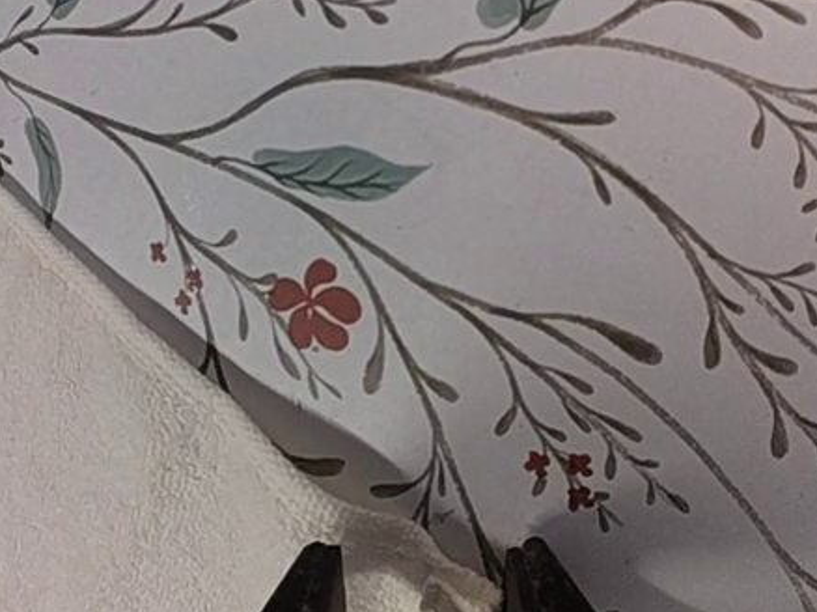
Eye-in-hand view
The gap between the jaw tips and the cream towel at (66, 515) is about 4 inches.
